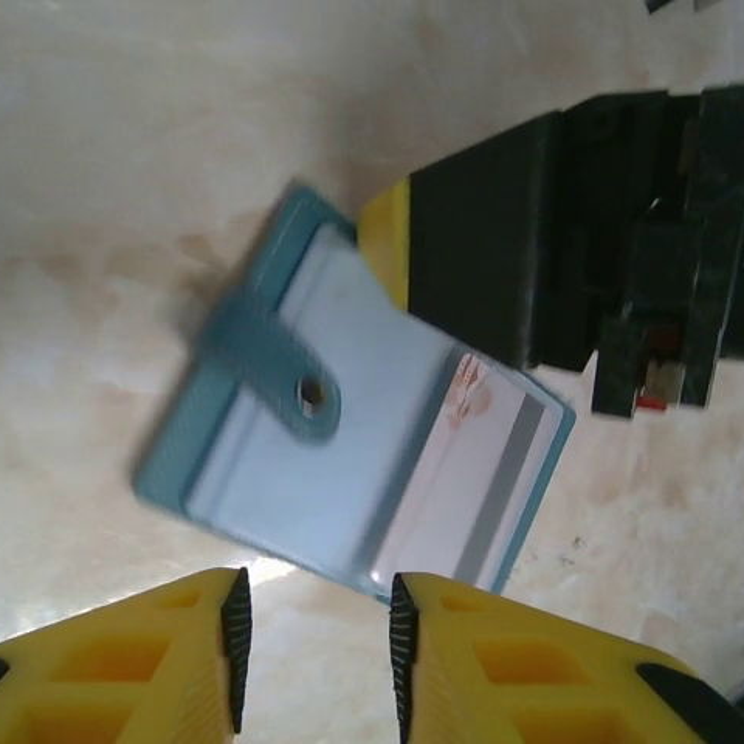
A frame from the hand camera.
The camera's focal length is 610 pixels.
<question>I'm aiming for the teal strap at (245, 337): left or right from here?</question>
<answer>Looks like left.</answer>
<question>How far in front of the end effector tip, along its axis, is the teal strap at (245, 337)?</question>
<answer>9.3 centimeters along the approach axis.</answer>
